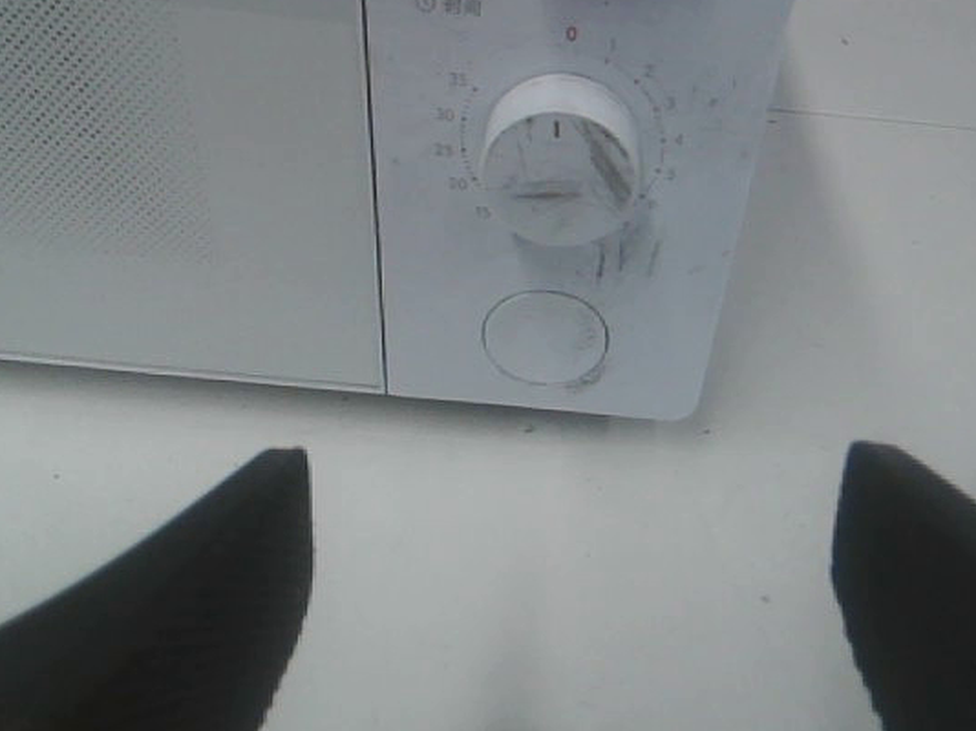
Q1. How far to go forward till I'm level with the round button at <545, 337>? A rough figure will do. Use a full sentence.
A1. Projected onto the approach axis, the distance from the fingertips to the round button at <545, 337> comes to 13 centimetres.

